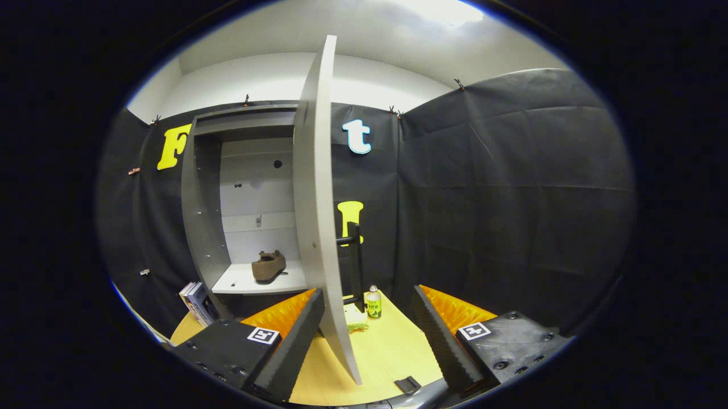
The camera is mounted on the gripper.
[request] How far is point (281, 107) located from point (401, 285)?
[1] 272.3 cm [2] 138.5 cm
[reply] [2] 138.5 cm
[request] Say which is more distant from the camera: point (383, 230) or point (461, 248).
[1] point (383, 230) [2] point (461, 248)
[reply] [1] point (383, 230)
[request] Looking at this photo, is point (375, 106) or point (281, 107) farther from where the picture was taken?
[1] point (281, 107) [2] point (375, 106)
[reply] [2] point (375, 106)
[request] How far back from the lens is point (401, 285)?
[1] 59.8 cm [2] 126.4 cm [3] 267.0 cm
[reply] [2] 126.4 cm
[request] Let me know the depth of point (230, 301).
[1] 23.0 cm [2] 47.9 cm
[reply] [2] 47.9 cm
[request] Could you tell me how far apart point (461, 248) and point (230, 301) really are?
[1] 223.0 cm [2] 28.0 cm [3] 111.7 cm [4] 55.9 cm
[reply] [3] 111.7 cm
